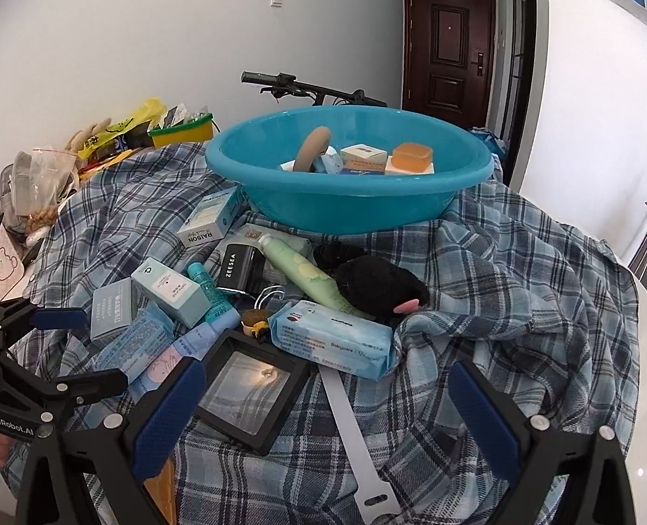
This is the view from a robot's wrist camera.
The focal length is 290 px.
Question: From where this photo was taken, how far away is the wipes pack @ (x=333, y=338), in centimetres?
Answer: 17.0 cm.

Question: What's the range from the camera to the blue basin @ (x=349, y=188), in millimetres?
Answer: The depth is 199 mm.

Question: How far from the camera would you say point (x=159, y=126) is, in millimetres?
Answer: It's roughly 539 mm from the lens.

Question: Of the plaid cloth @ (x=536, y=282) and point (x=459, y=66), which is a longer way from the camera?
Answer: I'd go with point (x=459, y=66).

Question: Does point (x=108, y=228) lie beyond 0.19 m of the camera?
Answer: Yes

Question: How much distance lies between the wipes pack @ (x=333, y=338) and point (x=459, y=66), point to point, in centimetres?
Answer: Roughly 413.2 cm.

